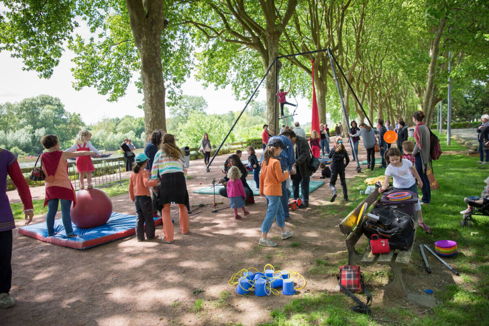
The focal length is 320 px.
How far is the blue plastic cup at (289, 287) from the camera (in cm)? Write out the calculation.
Edges: (288, 278), (288, 295)
Real size ≈ 20.0 cm
Apparent size = 295 - 278 = 17 px
Depth = focal length * real size / apparent size = 320 * 20.0 / 17 = 376.5 cm
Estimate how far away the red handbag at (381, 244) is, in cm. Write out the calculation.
Edges: (370, 244), (389, 244)
Real size ≈ 22.2 cm
Apparent size = 389 - 370 = 19 px
Depth = focal length * real size / apparent size = 320 * 22.2 / 19 = 373.9 cm
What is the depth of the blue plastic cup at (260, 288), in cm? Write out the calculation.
Edges: (260, 278), (260, 296)
Real size ≈ 21.9 cm
Apparent size = 296 - 278 = 18 px
Depth = focal length * real size / apparent size = 320 * 21.9 / 18 = 389.3 cm
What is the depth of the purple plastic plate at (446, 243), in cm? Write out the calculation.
Edges: (434, 243), (456, 243)
Real size ≈ 31.7 cm
Apparent size = 456 - 434 = 22 px
Depth = focal length * real size / apparent size = 320 * 31.7 / 22 = 461.1 cm
